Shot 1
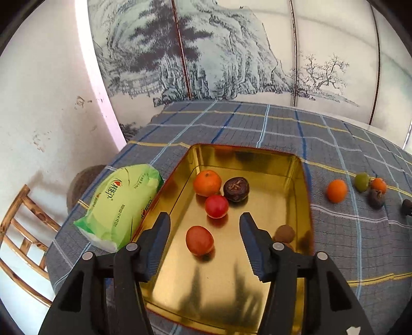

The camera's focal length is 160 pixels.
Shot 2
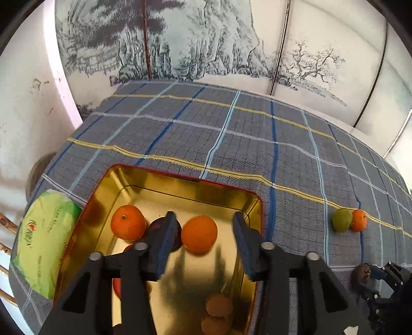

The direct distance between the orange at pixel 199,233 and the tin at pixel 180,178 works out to 6.0 centimetres.
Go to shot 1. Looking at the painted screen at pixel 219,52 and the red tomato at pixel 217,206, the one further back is the painted screen.
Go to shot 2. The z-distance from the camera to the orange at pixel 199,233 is 15.2 centimetres.
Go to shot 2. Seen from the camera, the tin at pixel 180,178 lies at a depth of 16.3 centimetres.
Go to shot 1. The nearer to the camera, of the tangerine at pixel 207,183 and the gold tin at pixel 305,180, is the gold tin.
